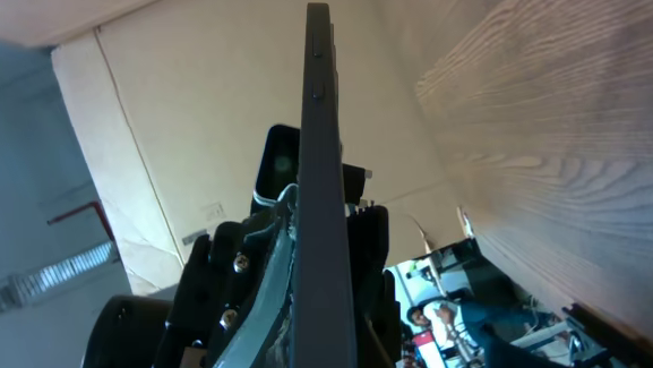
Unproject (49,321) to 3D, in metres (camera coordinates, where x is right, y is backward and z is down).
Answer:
(-1.936, -2.582, 0.958)

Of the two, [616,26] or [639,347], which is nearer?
[616,26]

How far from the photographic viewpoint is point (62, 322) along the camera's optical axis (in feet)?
8.677

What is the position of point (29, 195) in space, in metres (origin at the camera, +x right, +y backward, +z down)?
(-2.241, -2.797, 0.086)

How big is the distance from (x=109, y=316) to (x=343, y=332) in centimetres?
20.4

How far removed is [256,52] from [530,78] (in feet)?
2.246

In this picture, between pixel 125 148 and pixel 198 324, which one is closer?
pixel 198 324

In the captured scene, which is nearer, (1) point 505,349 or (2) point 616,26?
(2) point 616,26

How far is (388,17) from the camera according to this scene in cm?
78.5

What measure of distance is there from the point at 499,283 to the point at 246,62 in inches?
112.79

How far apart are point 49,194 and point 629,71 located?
355.2 cm

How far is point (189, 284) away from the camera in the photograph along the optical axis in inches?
6.48

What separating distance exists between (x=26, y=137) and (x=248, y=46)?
291.0 cm

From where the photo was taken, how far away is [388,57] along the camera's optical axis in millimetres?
859

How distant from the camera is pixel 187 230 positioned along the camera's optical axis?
0.944 m

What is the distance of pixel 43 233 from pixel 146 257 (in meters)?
2.462

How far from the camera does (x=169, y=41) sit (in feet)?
2.974

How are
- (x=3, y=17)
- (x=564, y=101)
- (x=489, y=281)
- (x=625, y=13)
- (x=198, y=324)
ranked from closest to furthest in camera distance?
(x=198, y=324)
(x=625, y=13)
(x=564, y=101)
(x=3, y=17)
(x=489, y=281)

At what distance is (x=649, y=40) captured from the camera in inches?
8.41

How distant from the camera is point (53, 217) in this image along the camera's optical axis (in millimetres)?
2870

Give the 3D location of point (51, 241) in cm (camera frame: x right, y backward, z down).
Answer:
(-208.2, -279.9, 43.8)

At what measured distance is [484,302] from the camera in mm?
2925

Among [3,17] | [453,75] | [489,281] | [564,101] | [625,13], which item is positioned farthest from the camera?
[489,281]
